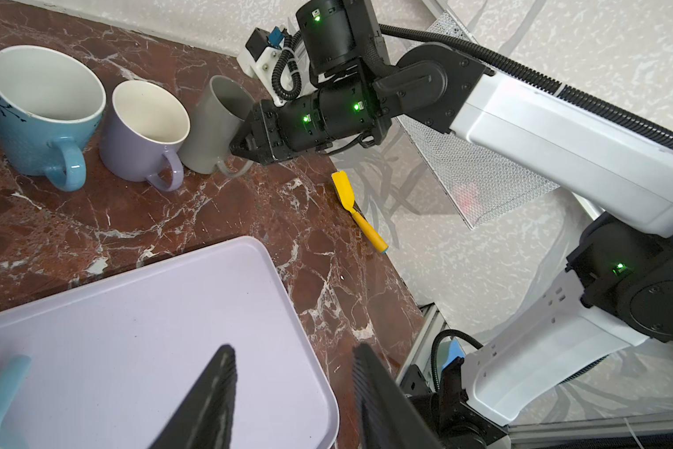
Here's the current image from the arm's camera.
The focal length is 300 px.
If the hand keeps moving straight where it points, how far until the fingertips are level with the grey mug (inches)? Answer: Approximately 12in
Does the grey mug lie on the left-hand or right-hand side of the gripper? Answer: Left
